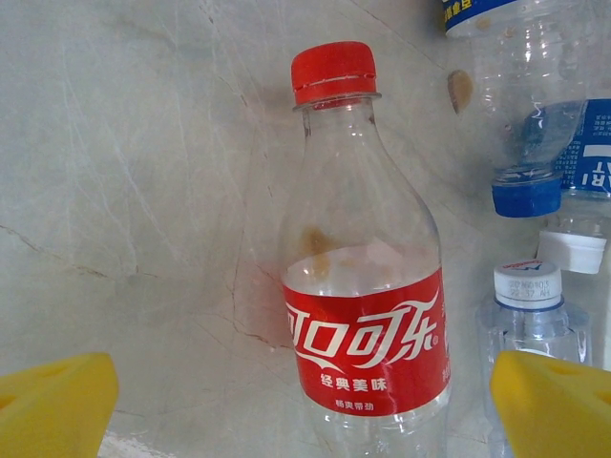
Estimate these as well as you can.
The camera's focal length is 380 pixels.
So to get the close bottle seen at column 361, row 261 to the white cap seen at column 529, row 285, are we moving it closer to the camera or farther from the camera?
farther
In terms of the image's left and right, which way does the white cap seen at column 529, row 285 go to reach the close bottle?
left
